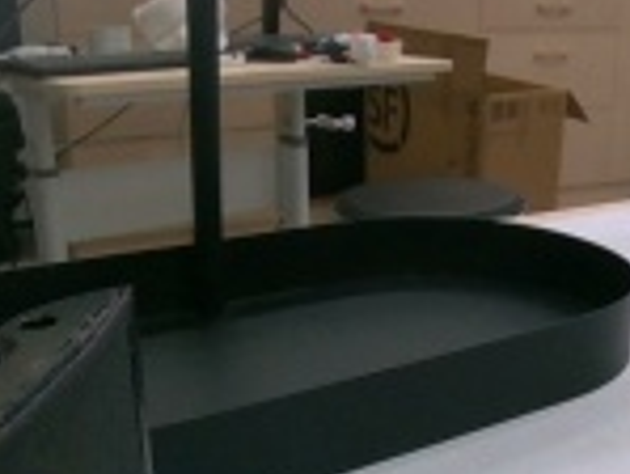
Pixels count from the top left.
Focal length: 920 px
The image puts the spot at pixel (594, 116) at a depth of 3.13 m.
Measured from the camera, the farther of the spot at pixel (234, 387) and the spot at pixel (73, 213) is the spot at pixel (73, 213).
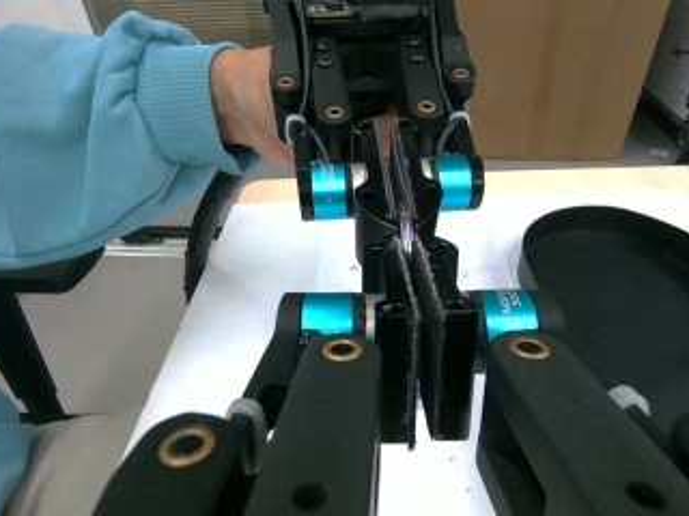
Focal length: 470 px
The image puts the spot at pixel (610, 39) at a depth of 1.62 m.
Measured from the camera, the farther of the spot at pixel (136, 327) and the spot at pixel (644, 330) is the spot at pixel (136, 327).
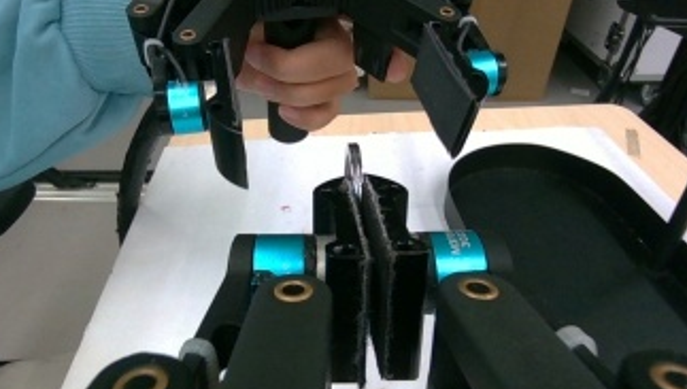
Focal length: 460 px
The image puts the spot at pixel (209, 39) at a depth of 0.14 m.
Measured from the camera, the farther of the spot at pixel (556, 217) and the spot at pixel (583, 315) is the spot at pixel (556, 217).
